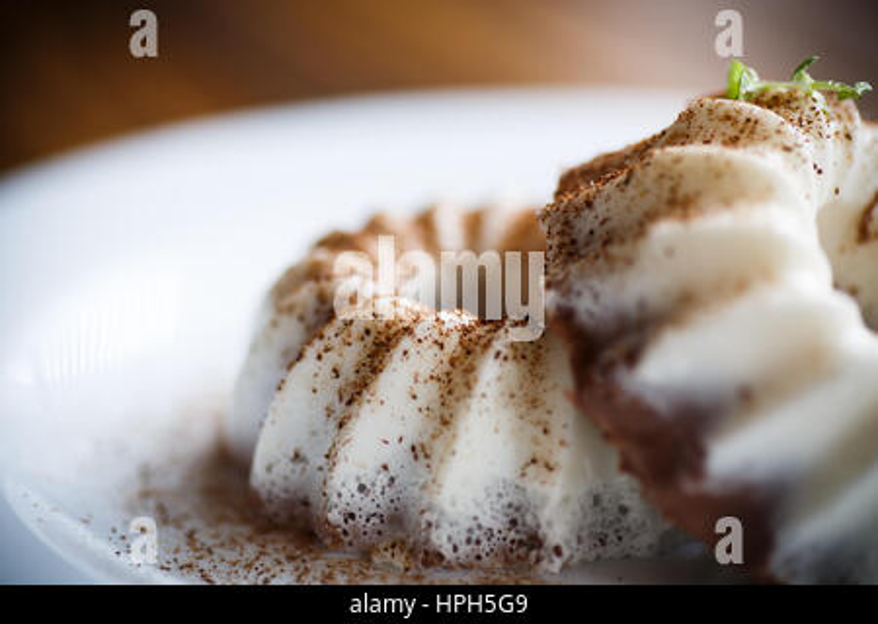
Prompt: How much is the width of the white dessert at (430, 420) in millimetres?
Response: From the image, the width of the white dessert at (430, 420) is estimated at 78 millimetres.

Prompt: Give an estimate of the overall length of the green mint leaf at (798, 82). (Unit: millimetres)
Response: The longest measurement of the green mint leaf at (798, 82) is around 24 millimetres.

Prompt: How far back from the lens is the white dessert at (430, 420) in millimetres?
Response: The distance from the camera to the white dessert at (430, 420) is 258 millimetres.

